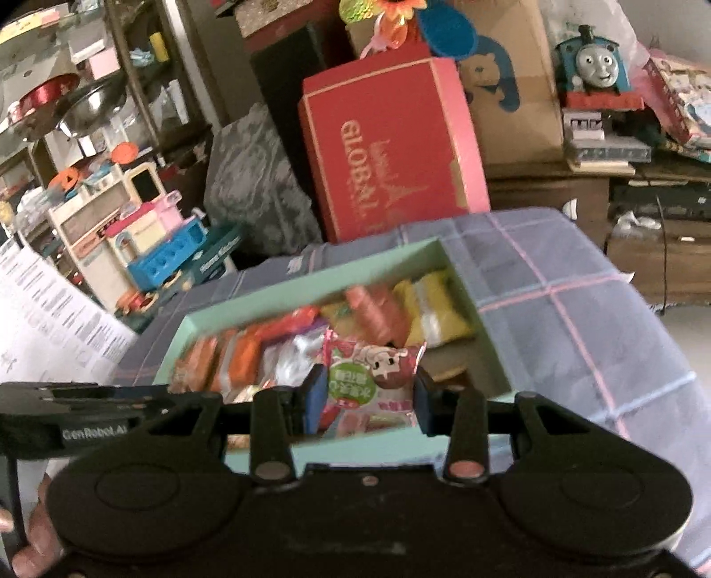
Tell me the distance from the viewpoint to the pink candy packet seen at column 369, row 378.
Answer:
13.8 centimetres
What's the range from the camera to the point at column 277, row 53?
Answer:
66.8 centimetres
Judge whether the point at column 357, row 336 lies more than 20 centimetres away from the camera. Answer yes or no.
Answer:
Yes
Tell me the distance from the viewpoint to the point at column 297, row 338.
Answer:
36.1 centimetres
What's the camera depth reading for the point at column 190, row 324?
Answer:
44.2 centimetres
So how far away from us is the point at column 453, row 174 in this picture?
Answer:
58.2 centimetres
